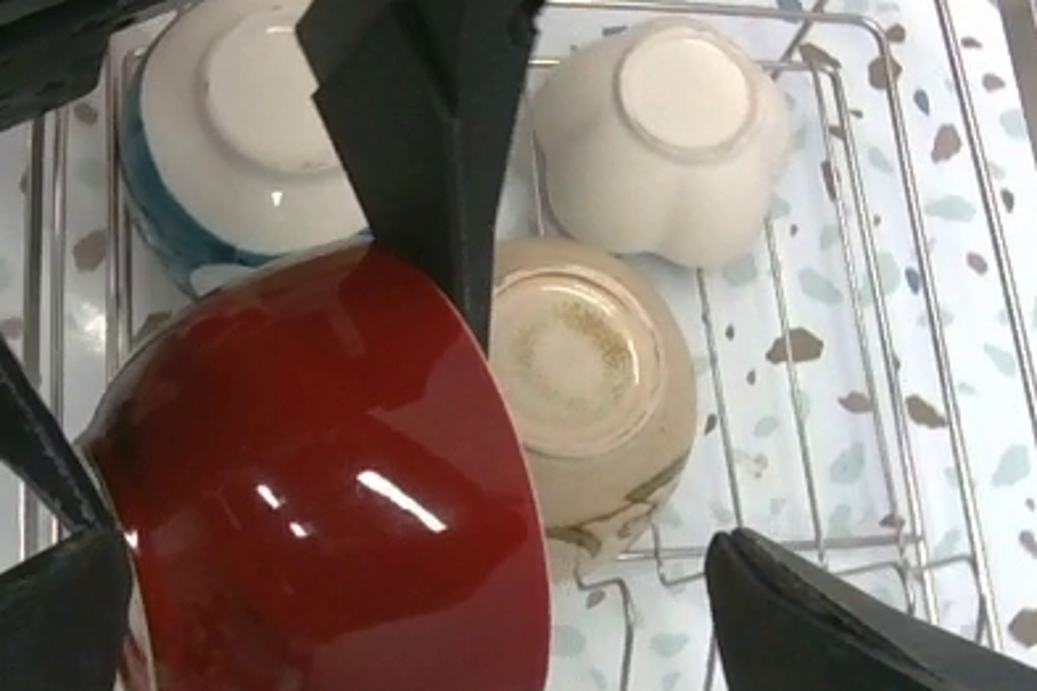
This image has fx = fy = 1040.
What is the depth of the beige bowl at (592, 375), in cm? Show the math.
Physical size: about 8.6 cm
Edge pixels: (547, 239), (643, 510)
Size in the image = sqrt((643 - 547)^2 + (510 - 239)^2) = 288 px
Depth = focal length * physical size / size in the image = 1040 * 8.6 / 288 = 31.1 cm
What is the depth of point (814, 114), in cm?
43.8
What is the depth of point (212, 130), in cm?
30.4
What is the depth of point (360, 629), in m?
0.17
